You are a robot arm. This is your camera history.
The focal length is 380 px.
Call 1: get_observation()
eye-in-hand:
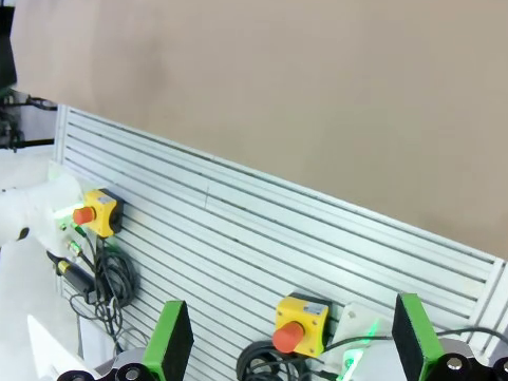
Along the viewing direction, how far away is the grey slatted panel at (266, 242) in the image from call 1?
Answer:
628 millimeters.
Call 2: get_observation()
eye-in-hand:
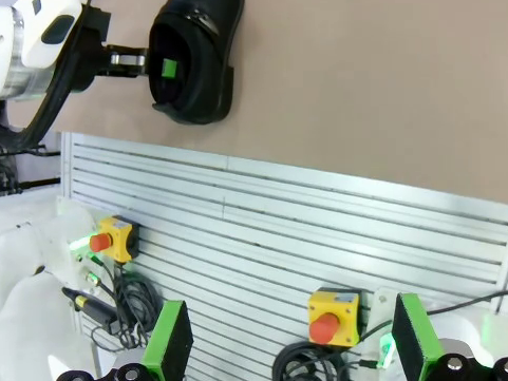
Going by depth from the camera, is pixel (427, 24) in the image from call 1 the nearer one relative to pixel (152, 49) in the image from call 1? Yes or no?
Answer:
Yes.
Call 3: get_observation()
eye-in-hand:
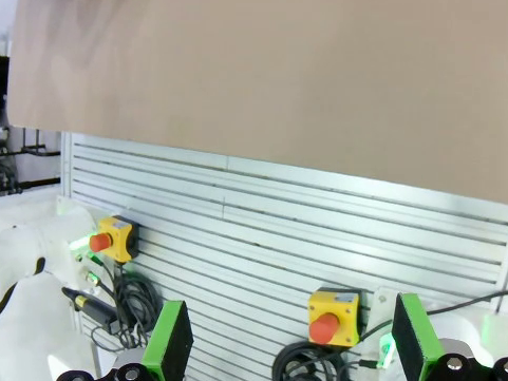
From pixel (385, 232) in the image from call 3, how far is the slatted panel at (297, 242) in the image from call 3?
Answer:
148 millimeters.
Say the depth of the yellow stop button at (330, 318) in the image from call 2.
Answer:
540 millimeters.
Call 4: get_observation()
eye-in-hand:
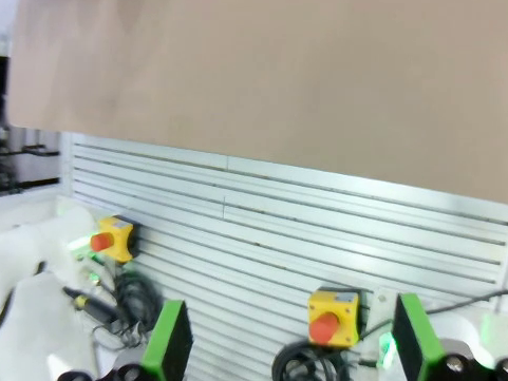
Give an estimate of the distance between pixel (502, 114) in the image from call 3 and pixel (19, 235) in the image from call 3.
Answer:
868 millimeters.
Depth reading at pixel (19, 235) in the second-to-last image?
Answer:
718 millimeters.
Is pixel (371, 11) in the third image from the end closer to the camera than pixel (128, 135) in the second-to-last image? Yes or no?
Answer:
Yes.
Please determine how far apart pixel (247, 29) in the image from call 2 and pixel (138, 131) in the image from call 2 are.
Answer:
236 millimeters.
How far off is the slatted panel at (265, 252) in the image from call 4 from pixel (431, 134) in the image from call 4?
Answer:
372 millimeters.
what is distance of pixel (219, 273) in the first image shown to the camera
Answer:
694 millimeters.
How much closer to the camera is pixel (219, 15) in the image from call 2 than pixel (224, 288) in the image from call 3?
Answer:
291 millimeters.
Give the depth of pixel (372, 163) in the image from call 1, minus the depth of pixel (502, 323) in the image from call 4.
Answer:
-82 millimeters.
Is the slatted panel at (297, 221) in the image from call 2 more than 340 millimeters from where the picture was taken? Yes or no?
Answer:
Yes.
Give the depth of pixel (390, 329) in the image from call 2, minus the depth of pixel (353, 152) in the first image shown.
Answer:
152 millimeters.
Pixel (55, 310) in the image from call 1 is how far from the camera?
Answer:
2047 millimeters.
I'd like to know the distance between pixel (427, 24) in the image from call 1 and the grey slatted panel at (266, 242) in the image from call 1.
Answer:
417 millimeters.
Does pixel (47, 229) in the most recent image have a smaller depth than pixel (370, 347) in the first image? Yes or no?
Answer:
No.
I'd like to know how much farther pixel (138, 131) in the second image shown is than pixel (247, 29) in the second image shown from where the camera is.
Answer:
116 millimeters.
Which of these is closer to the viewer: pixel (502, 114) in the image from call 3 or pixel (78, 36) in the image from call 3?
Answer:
Pixel (502, 114) in the image from call 3.
